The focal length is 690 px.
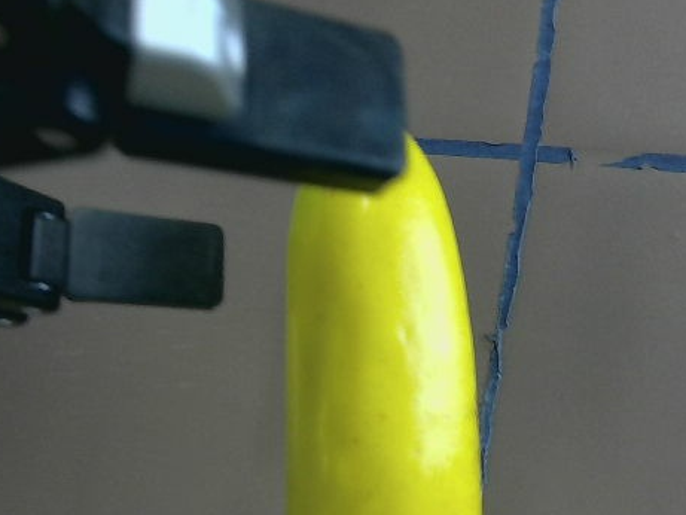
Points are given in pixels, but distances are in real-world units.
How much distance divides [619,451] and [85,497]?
31.6 centimetres

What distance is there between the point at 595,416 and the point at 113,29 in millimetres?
346

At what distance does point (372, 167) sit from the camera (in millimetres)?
96

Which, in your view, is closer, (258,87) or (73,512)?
(258,87)

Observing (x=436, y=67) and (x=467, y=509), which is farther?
(x=436, y=67)

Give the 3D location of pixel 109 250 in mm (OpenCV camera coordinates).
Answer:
(-54, -2, 157)

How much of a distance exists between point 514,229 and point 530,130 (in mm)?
60

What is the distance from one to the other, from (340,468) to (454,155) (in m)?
0.317

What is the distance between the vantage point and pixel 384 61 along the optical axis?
0.098 metres

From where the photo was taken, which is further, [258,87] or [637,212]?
[637,212]

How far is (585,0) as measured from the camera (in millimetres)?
419

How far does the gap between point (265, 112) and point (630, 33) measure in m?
0.380

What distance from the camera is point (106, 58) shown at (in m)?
0.074

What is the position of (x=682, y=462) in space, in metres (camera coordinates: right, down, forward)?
(0.169, 0.102, 0.346)

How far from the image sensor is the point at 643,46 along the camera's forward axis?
1.324 ft

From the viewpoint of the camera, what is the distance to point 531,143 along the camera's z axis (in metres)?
0.406

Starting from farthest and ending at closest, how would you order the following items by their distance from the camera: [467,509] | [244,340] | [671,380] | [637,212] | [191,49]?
[244,340] → [637,212] → [671,380] → [467,509] → [191,49]

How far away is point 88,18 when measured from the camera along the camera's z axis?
0.234 ft

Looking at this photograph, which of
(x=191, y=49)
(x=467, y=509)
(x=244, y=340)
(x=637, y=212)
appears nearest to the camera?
(x=191, y=49)

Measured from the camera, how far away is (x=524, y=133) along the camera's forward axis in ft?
1.341

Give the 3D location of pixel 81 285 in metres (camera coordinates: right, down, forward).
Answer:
(-0.059, 0.006, 0.153)

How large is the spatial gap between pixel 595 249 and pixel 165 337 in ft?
0.862

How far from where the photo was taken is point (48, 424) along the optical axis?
441mm
